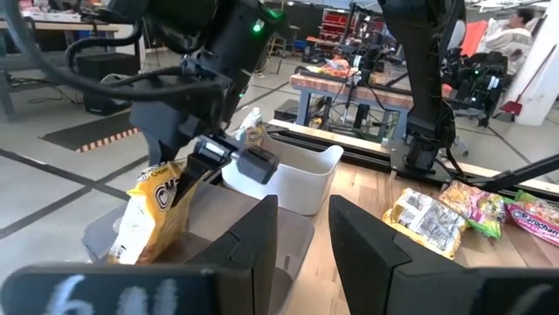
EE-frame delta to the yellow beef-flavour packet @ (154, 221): left by 13.3 cm, down by 9.3 cm, forward by 13.7 cm
